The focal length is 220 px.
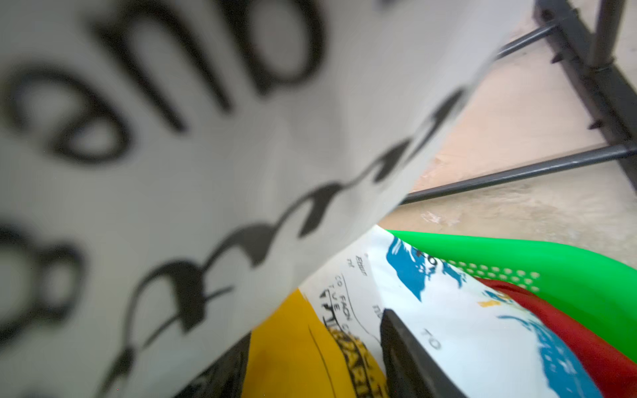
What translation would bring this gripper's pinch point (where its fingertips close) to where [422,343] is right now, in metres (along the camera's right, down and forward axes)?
(0.050, 0.014, 0.011)

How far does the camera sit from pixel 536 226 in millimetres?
227

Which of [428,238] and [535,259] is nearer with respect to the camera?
[535,259]

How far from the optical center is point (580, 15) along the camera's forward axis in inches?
10.30

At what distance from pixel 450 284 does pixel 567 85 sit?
0.298 m

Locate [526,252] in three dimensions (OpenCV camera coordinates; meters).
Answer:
(0.164, 0.040, 0.173)

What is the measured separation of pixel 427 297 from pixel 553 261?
11.5 centimetres

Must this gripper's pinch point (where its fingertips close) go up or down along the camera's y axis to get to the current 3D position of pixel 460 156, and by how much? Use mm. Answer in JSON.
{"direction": "up", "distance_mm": 103}

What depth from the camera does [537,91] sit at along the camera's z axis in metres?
0.278

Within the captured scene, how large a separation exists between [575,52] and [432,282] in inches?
12.63

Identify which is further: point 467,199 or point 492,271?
point 467,199

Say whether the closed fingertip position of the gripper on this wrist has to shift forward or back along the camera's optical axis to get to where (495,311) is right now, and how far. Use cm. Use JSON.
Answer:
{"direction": "forward", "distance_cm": 2.6}

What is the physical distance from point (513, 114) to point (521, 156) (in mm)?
59

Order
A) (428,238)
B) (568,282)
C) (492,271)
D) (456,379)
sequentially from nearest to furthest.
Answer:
(456,379), (568,282), (492,271), (428,238)

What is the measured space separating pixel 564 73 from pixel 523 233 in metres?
0.195

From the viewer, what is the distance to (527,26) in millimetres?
321

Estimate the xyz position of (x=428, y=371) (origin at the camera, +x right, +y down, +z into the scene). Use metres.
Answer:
(0.032, 0.046, 0.063)

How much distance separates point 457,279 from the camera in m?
0.139

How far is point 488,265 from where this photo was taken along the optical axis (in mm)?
188

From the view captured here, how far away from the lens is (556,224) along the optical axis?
21.9cm

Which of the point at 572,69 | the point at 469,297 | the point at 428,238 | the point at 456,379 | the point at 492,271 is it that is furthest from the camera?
the point at 572,69

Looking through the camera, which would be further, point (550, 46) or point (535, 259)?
point (550, 46)

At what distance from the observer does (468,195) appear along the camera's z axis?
28.0 centimetres

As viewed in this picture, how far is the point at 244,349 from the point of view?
82 millimetres

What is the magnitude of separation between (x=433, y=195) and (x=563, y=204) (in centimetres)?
11.9

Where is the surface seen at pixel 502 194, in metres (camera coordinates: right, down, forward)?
(0.216, -0.003, 0.258)

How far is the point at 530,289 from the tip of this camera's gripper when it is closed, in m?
0.184
